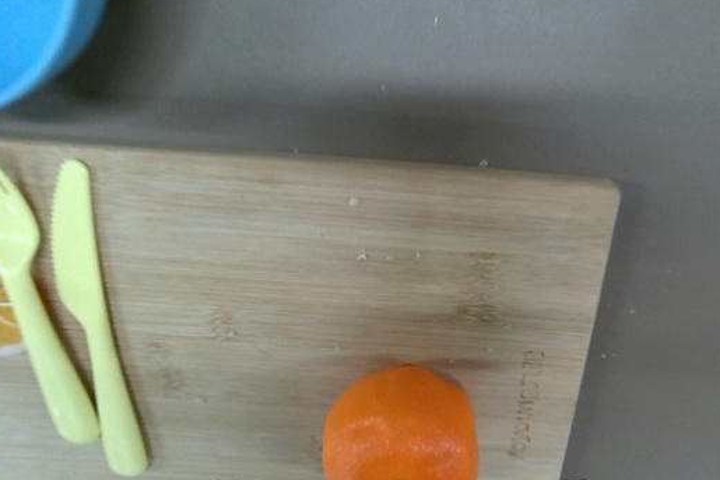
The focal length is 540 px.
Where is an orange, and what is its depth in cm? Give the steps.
Location: (400, 456)
Opposite edges: (323, 445), (477, 445)
Apparent size = 477 - 323 = 154 px
True size: about 6.8 cm
Distance from the camera = focal length * true size / apparent size = 540 * 6.8 / 154 = 23.8 cm
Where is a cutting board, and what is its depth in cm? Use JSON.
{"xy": [273, 280], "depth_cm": 25.3}
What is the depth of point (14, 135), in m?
0.23
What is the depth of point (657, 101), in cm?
23.1
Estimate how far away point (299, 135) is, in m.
0.24
